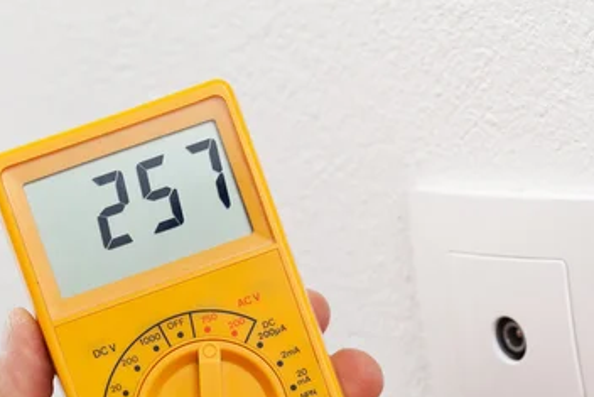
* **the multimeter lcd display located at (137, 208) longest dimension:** 5.2 cm.
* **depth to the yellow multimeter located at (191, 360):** 48.1 cm.
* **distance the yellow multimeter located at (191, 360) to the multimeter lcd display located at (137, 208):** 4.2 cm.
